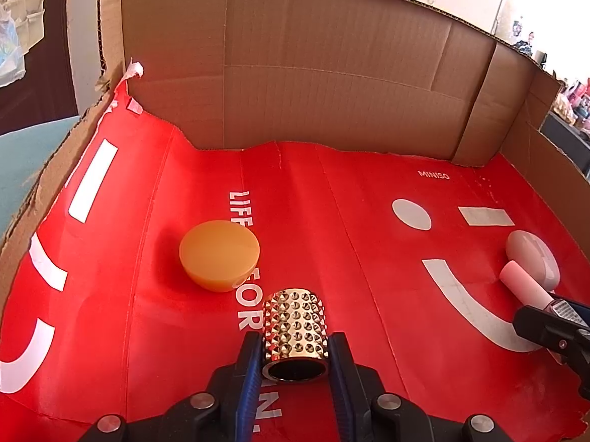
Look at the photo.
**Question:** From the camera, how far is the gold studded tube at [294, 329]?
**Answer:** ~4.4 inches

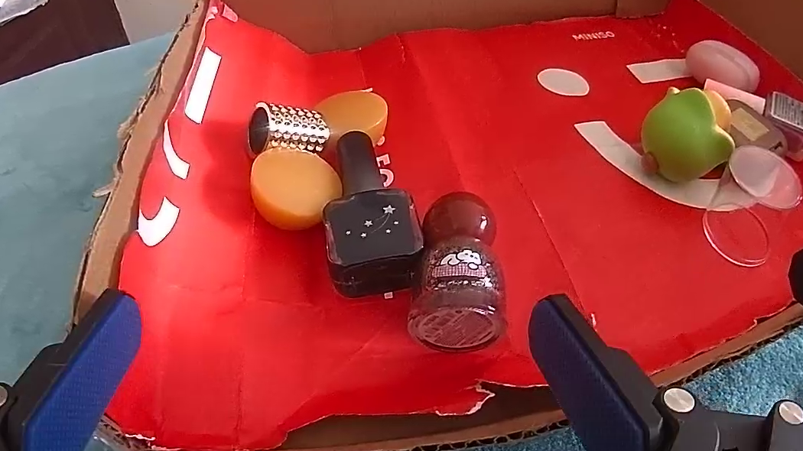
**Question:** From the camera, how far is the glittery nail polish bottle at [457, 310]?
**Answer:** ~5.0 inches

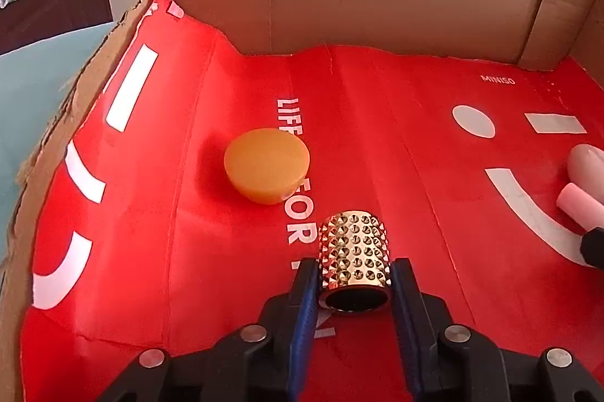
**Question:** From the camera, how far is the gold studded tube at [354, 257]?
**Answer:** ~4.4 inches

